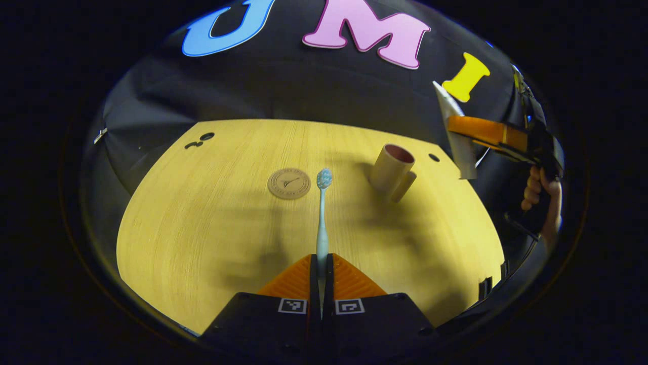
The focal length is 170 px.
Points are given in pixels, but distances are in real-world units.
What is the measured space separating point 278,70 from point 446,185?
2.097 feet

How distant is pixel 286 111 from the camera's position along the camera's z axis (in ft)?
1.601

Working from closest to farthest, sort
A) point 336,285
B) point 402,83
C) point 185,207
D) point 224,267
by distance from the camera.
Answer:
point 336,285 < point 224,267 < point 185,207 < point 402,83

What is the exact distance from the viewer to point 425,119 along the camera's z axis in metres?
0.502

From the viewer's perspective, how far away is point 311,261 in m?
0.121

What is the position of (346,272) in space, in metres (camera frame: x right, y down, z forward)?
(0.017, 0.073, 0.104)

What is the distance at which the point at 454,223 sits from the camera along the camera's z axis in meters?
0.303

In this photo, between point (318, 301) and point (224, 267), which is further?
point (224, 267)

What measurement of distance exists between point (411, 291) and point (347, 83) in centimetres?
60.6

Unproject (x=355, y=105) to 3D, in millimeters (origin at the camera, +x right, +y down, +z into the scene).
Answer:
(108, -312, 487)

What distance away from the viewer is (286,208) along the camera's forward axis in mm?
291

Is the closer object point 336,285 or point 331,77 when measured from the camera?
point 336,285

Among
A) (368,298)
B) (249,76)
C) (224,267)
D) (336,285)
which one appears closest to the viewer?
(368,298)

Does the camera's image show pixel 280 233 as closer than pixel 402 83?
Yes

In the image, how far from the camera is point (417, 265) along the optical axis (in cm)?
22.8

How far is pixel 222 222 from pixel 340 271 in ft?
0.763

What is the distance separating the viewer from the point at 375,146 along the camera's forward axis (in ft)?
1.637

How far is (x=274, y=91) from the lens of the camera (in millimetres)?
408

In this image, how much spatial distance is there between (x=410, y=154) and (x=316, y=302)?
0.346 m

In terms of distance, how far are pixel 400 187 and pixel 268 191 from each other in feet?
0.854

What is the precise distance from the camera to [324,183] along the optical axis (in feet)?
0.537

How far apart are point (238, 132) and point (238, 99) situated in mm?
131

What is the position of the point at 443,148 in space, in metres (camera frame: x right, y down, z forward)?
(0.588, -0.210, 0.615)
